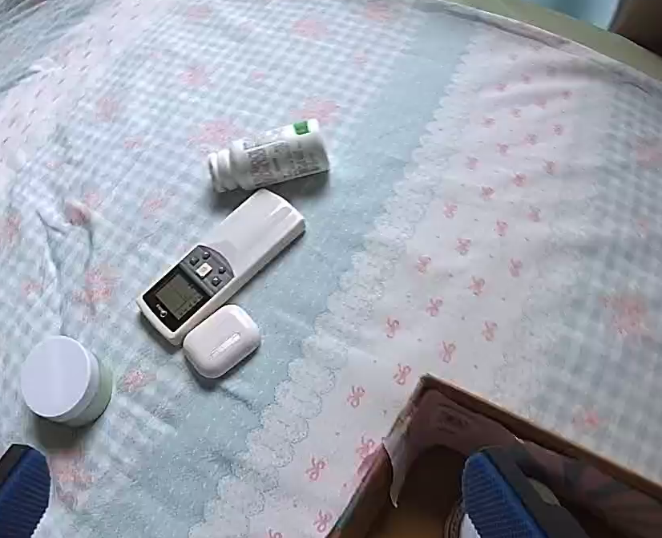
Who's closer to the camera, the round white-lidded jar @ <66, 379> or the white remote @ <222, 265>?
The round white-lidded jar.
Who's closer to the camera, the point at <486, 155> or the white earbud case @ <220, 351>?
The white earbud case @ <220, 351>.
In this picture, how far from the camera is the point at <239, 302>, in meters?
0.404 m.
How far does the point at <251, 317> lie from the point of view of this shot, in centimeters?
39.6 cm.
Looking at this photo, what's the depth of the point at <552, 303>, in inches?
14.8 in.
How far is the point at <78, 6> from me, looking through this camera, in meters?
0.703 m.
